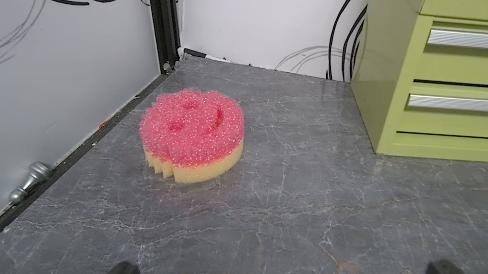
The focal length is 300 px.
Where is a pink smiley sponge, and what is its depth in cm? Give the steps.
Pixel: (192, 124)
Endpoints: (140, 136), (243, 136)
Size in the image = 243 − 140 = 103 px
True size ≈ 9.5 cm
Distance = focal length × true size / size in the image = 300 × 9.5 / 103 = 27.7 cm
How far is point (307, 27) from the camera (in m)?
0.489
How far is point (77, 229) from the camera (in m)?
0.240
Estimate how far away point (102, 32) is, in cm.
39.3
